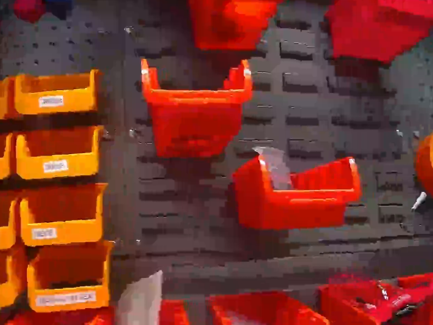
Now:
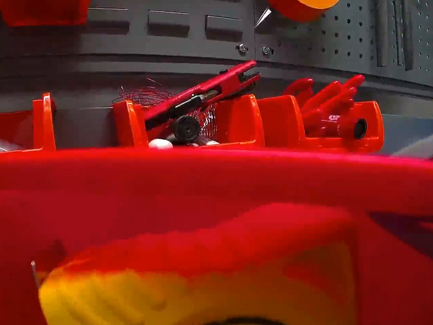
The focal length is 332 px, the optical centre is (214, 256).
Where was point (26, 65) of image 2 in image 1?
[252, 253]
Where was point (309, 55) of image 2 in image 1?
out of view
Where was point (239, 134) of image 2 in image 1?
out of view
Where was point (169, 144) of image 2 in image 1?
out of view
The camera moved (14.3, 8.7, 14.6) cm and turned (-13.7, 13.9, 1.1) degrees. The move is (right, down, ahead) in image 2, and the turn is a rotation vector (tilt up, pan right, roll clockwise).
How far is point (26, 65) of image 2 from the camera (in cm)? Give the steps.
Same point in image 1: (252, 253)
Lens distortion: too large to triangulate
Depth ≈ 33.0 cm
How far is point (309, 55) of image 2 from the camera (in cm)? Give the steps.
Same point in image 1: out of view, so can't triangulate
Depth ≈ 45.4 cm
